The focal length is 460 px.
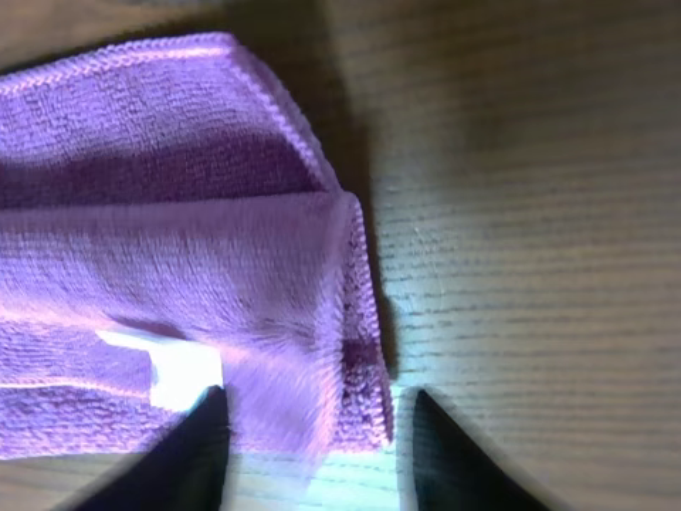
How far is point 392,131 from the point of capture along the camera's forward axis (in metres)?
0.117

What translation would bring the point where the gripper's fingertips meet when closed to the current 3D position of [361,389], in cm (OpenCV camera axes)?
(1.0, 0.2, 3.0)

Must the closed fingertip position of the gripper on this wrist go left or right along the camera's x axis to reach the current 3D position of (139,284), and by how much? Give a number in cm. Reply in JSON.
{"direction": "left", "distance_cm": 4.2}

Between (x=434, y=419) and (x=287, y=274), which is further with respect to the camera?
(x=287, y=274)

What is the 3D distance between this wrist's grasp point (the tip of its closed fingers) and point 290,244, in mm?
38

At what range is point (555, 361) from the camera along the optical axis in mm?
139

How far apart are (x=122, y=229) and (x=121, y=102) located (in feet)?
0.110

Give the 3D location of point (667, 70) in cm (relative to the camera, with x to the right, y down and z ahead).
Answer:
(7.2, -4.1, 10.4)

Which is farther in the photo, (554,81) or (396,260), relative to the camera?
(396,260)

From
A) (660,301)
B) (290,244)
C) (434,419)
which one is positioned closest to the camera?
(434,419)

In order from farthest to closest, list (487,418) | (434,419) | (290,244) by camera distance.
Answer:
1. (487,418)
2. (290,244)
3. (434,419)

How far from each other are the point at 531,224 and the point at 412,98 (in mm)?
45

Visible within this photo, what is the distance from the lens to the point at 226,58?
0.346 feet

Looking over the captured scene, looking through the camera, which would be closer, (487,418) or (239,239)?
(239,239)

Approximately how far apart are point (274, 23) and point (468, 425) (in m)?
0.133

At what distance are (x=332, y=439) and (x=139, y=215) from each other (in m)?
0.079

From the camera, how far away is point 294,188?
115mm

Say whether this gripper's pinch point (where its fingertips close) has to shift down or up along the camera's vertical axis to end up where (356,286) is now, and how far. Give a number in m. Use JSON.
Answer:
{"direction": "up", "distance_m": 0.027}

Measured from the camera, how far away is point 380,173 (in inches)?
4.79

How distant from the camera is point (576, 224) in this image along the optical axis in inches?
4.76

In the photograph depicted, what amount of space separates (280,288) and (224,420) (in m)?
0.029

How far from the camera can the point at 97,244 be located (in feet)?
0.352

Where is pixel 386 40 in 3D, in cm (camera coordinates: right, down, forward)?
(1.1, -5.0, 10.8)

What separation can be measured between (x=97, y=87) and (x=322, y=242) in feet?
0.236

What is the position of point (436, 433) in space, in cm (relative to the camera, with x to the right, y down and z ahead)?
(1.6, 2.9, 7.7)

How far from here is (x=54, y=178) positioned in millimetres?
126

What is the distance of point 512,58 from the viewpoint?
10.6 centimetres
